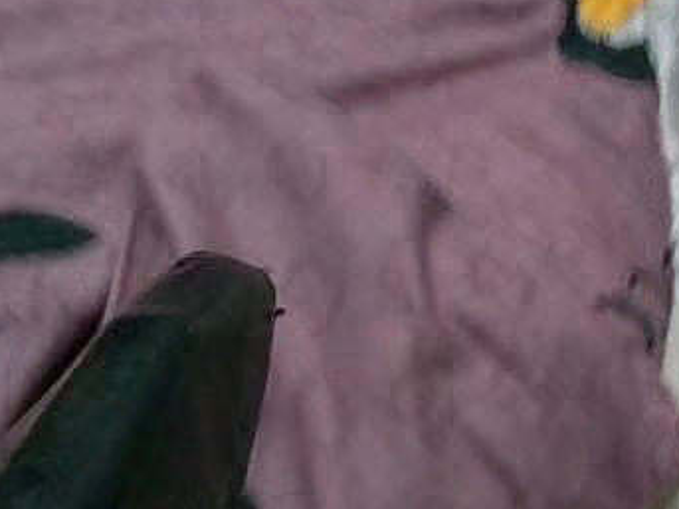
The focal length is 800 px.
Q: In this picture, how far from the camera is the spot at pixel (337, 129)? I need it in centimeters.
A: 19.3
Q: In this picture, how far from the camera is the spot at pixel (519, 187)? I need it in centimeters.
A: 26.6
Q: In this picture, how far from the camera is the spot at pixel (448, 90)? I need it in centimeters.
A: 31.0
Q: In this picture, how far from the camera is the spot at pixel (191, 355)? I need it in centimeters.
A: 7.5
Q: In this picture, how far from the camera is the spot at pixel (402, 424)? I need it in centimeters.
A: 17.3
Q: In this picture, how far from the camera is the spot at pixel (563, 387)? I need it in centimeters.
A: 19.0
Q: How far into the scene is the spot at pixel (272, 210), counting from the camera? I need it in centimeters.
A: 18.8
